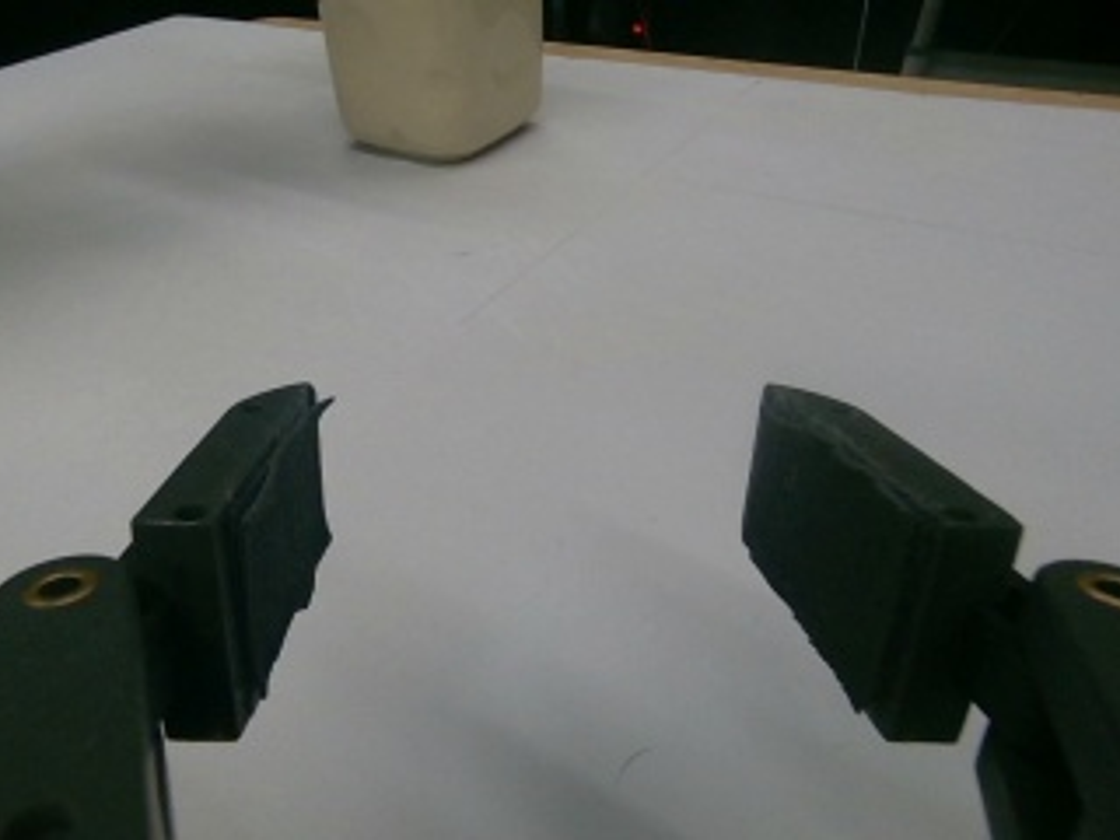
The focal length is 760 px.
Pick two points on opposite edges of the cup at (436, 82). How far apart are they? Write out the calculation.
Actual size ≈ 9.5 cm
Endpoints: (334, 82), (540, 82)
Apparent size = 540 - 334 = 206 px
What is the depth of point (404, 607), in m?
0.159
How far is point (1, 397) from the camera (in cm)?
22.8
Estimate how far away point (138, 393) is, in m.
0.224
